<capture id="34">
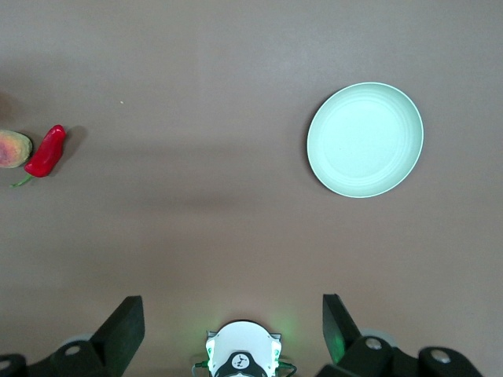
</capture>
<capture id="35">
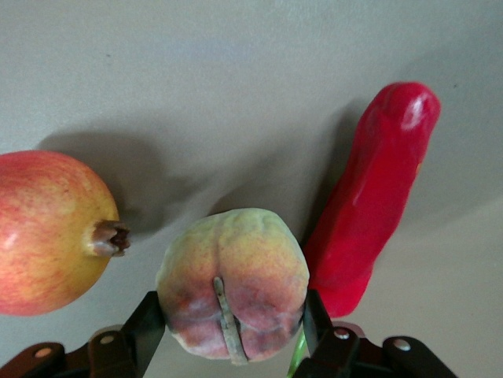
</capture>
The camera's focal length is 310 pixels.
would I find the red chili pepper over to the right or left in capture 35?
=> right
